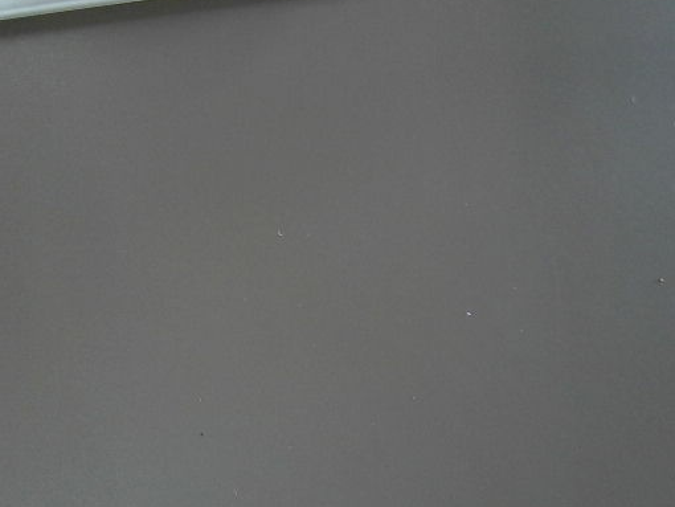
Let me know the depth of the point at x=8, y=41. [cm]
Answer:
34.7 centimeters
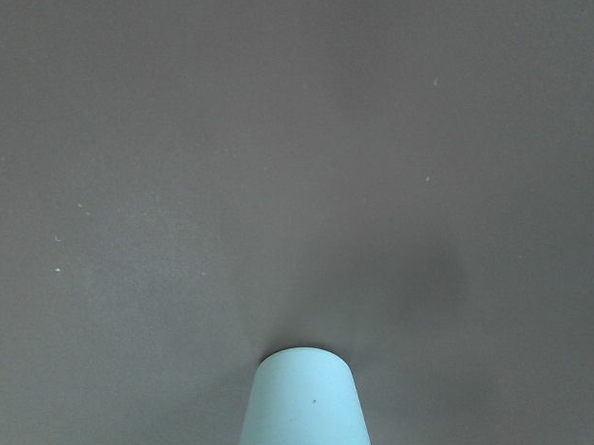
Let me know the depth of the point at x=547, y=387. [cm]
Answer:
28.2 centimeters
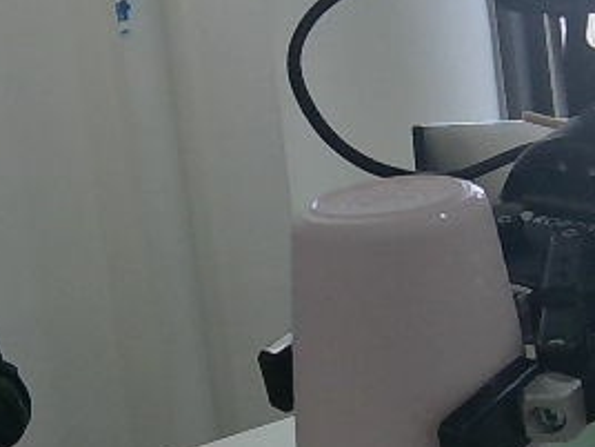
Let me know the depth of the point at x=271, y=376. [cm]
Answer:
32.9 centimeters
